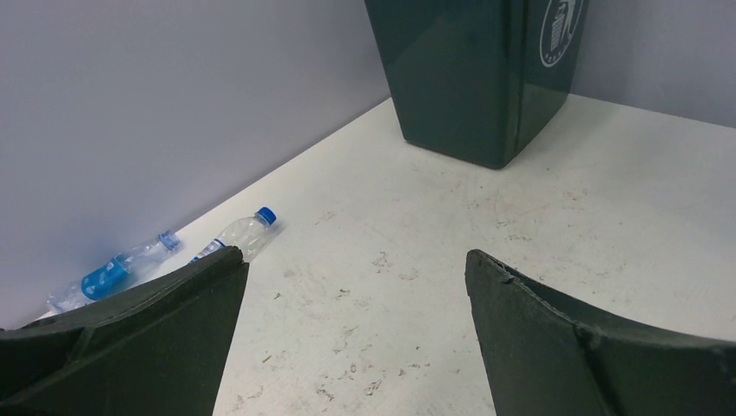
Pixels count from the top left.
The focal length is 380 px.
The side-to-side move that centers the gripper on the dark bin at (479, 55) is 5.7 in right.
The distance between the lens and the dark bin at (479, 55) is 18.8 in.
